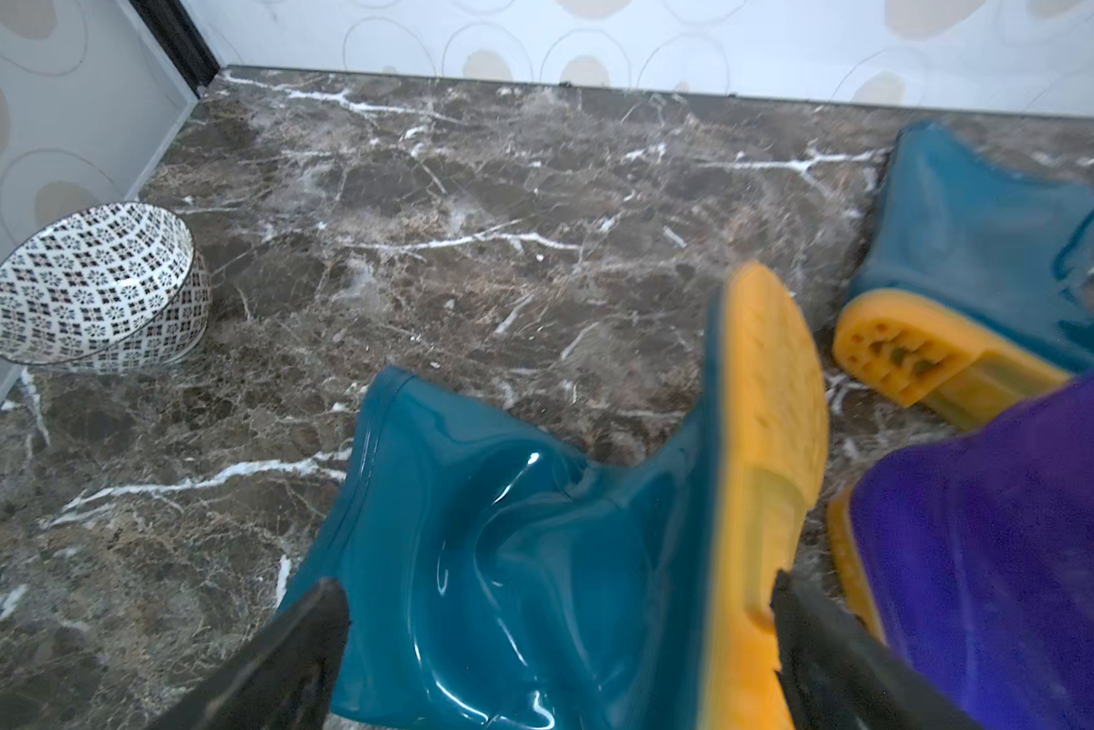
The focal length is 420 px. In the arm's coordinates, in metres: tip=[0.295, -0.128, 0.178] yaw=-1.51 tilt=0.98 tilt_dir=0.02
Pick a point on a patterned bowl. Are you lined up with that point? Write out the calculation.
Patterned bowl: pixel (94, 301)
Spot straight below the gripper: (540, 610)
Gap right in the image ≈ -0.319 m
Gap up in the image ≈ 0.179 m
Image right, in the arm's axes = (cos(yaw), sin(yaw)) = (cos(-1.51), sin(-1.51)) = (0.061, -0.998)
Image up, in the arm's axes = (-sin(yaw), cos(yaw)) = (0.998, 0.061)
Move = gap right × image right + gap up × image up = -0.319 × (0.061, -0.998) + 0.179 × (0.998, 0.061) = (0.159, 0.329) m
New position = tip + move = (0.295, -0.128) + (0.159, 0.329) = (0.454, 0.201) m
Length of the move = √(0.159² + 0.329²) = 0.365 m
Lined up (within 0.02 m)? 0.365 ≥ 0.02, so no
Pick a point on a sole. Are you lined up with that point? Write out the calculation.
Sole: pixel (912, 348)
Spot straight below the gripper: (540, 610)
Gap right in the image ≈ 0.237 m
Gap up in the image ≈ 0.139 m
Image right, in the arm's axes = (cos(yaw), sin(yaw)) = (cos(-1.51), sin(-1.51)) = (0.061, -0.998)
Image up, in the arm's axes = (-sin(yaw), cos(yaw)) = (0.998, 0.061)
Move = gap right × image right + gap up × image up = 0.237 × (0.061, -0.998) + 0.139 × (0.998, 0.061) = (0.153, -0.228) m
New position = tip + move = (0.295, -0.128) + (0.153, -0.228) = (0.448, -0.356) m
Length of the move = √(0.153² + (-0.228)²) = 0.275 m
Lined up (within 0.02 m)? 0.275 ≥ 0.02, so no
